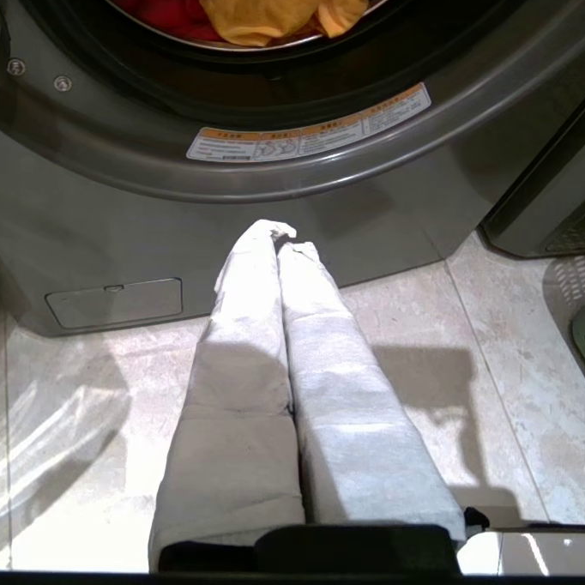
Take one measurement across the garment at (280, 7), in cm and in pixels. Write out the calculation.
True size ≈ 14.7 cm
Edges: (202, 7), (366, 7)
Size in the image = 366 - 202 = 164 px
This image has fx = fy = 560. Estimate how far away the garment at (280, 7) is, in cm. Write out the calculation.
Distance from the camera = focal length · true size / size in the image = 560 · 14.7 / 164 = 50.2 cm
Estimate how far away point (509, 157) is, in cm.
59.6
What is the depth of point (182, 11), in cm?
51.6
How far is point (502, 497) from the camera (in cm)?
66.7
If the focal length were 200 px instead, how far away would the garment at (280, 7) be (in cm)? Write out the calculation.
Distance from the camera = focal length · true size / size in the image = 200 · 14.7 / 164 = 17.9 cm
